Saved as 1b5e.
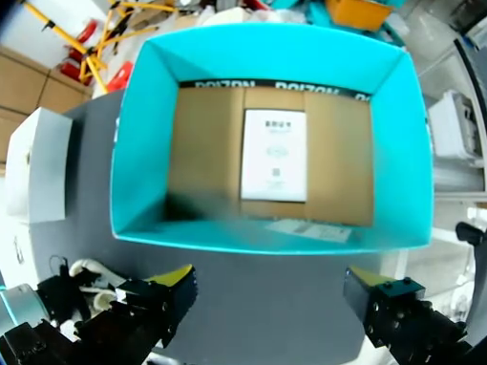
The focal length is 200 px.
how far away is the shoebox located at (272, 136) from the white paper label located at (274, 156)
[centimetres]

3.7 cm

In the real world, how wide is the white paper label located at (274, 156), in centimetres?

11.2 cm

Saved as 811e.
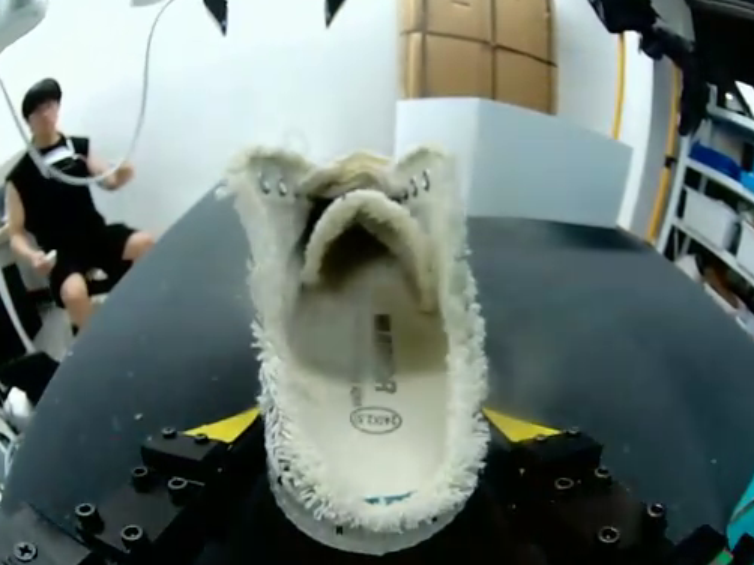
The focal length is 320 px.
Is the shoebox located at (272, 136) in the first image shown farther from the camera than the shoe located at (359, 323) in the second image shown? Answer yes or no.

Yes

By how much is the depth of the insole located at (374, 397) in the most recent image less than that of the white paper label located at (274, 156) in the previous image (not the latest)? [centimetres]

23.6 cm

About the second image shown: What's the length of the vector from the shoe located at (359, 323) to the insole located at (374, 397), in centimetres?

3.6 cm

